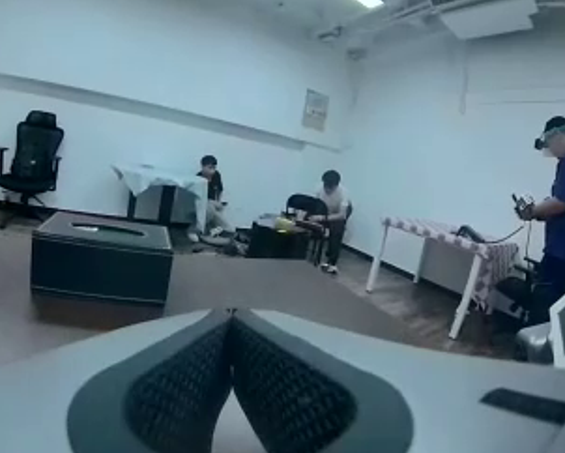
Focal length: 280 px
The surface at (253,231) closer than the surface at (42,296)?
no
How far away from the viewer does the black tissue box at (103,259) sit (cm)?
38 centimeters
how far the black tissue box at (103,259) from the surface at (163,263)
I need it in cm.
9 centimeters
